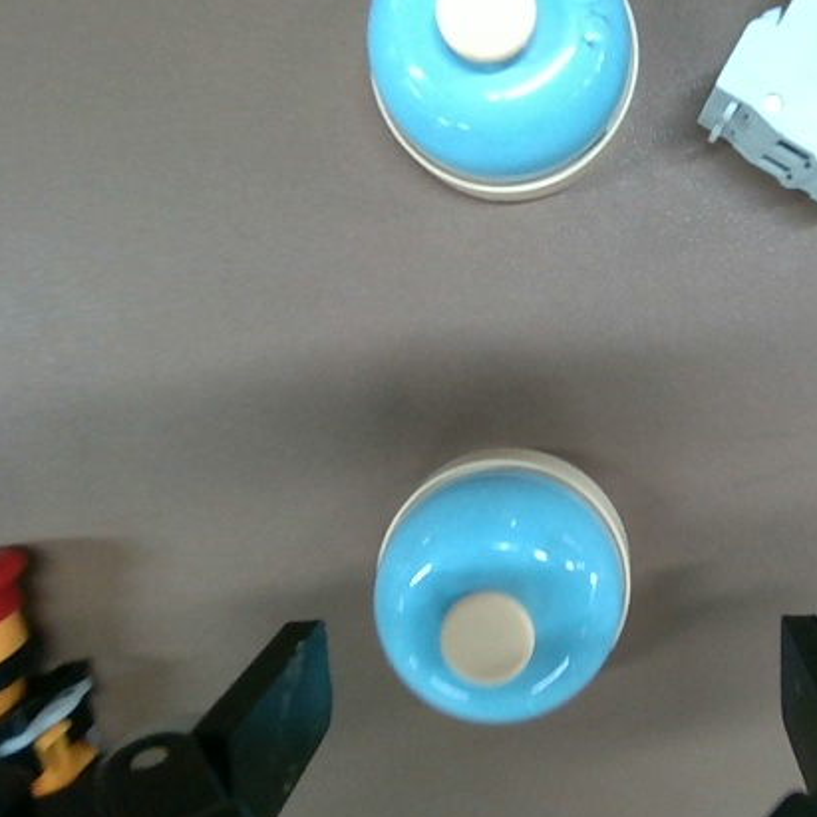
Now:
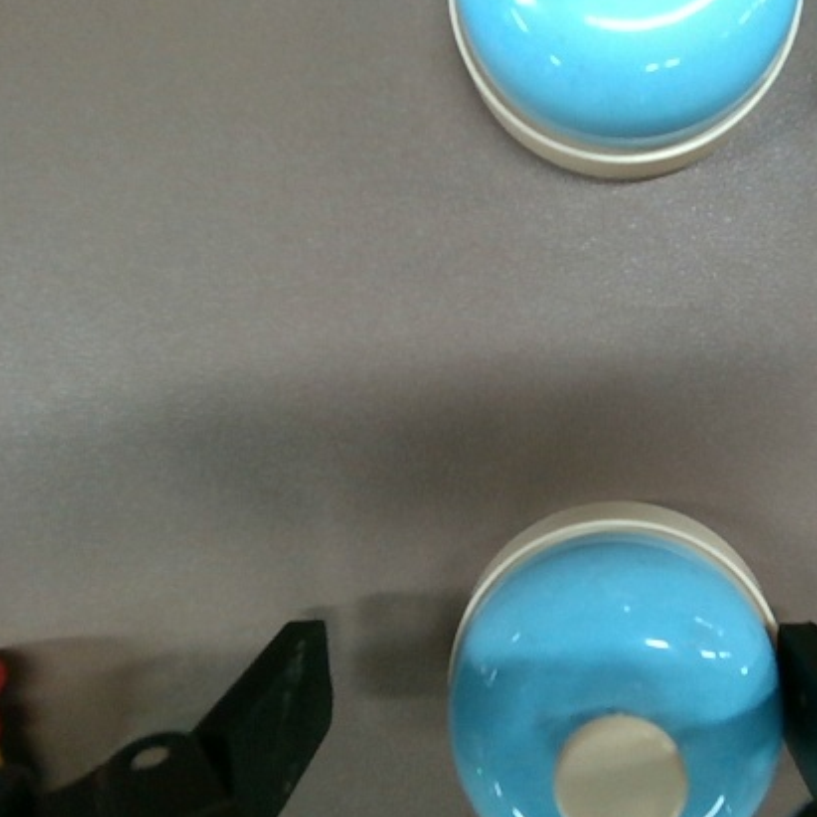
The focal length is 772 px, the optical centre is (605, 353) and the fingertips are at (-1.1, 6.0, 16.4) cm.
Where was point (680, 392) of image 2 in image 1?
[548, 367]
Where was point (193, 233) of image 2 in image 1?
[173, 230]
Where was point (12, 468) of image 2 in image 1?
[30, 406]
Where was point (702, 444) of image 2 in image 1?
[568, 406]
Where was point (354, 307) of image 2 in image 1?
[297, 291]
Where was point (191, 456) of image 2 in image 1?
[170, 402]
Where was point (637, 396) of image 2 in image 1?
[515, 369]
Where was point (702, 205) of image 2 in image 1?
[566, 223]
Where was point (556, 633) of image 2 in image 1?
[452, 537]
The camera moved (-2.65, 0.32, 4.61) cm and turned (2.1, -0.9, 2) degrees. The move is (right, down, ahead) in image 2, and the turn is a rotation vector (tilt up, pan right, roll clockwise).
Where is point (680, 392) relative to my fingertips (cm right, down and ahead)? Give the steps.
Same point in image 1: (548, 367)
Lens distortion: small
With the camera's turn undone = (548, 367) rotated by (-2.1, 0.9, -2) degrees = (561, 397)
Parallax in x = 561 - 680 = -119 px
Pixels from centre = 561 - 605 = -44 px
Depth = (focal length * move right - pixels from centre * move ahead) / parallax = (772 * (-2.65) - (-44) * 4.61) / (-119) = (-2045.8 - (-202.84)) / (-119) = -1842.96 / (-119) = 15.5 cm
Right of the camera = (x - centre x) * depth / focal length = (680 - 605) * 15.5 / 772 = 1.5 cm
Down from the camera = (y - centre y) * depth / focal length = (392 - 353) * 15.5 / 772 = 0.8 cm
From the fingertips = (right, down, depth) - fingertips = (1.5, 0.8, 15.5) - (-1.1, 6.0, 16.4) = (2.6, -5.2, -0.9) cm
If I closed now, would that point be between the fingertips? no
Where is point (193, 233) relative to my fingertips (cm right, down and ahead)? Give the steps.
Same point in image 1: (173, 230)
Lens distortion: small
With the camera's turn undone = (173, 230) rotated by (-2.1, 0.9, -2) degrees = (187, 274)
Parallax in y = 274 - 233 = 41 px
Pixels from centre = 274 - 353 = -79 px
Depth = (focal length * move down - pixels from centre * move ahead) / parallax = (772 * 0.32 - (-79) * 4.61) / 41 = (247.04 - (-364.19)) / 41 = 611.23 / 41 = 14.9 cm
Right of the camera = (x - centre x) * depth / focal length = (193 - 605) * 14.9 / 772 = -8.0 cm
Down from the camera = (y - centre y) * depth / focal length = (233 - 353) * 14.9 / 772 = -2.3 cm
From the fingertips = (right, down, depth) - fingertips = (-8.0, -2.3, 14.9) - (-1.1, 6.0, 16.4) = (-6.9, -8.3, -1.5) cm
If I closed now, would that point be between the fingertips? no
